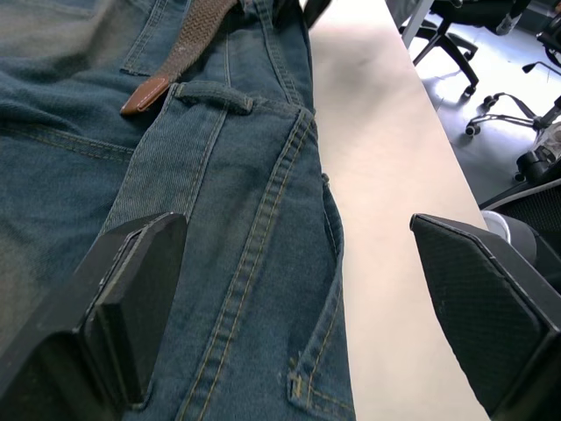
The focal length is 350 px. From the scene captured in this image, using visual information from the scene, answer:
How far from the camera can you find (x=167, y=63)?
208 mm

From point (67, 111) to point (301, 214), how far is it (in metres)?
0.128

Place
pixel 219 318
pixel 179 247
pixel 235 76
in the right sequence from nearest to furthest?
pixel 179 247 → pixel 219 318 → pixel 235 76

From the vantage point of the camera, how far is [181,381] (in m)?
0.124

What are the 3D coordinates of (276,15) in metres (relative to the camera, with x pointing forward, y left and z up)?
(0.256, 0.002, 0.145)

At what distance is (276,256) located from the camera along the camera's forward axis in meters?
0.158

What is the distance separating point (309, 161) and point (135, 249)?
131mm

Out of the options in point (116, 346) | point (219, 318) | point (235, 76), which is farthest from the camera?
point (235, 76)

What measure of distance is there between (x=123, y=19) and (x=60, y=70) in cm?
7.2

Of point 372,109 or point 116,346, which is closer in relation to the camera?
point 116,346

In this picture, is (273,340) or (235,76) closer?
(273,340)

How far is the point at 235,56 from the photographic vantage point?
0.767ft

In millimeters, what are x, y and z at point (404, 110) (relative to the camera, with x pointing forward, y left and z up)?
(289, -105, 83)

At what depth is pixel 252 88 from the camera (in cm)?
21.3

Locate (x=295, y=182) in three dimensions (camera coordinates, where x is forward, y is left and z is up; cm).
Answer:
(17.8, -0.8, 1.4)

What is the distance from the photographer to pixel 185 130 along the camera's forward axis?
0.566 ft

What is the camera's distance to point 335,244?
0.174 m

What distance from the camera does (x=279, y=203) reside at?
0.556ft

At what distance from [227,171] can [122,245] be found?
10.1 cm

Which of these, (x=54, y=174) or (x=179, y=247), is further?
(x=54, y=174)

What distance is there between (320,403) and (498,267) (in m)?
0.093

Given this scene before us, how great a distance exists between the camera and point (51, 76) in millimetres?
190

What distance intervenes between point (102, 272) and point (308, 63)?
216 millimetres
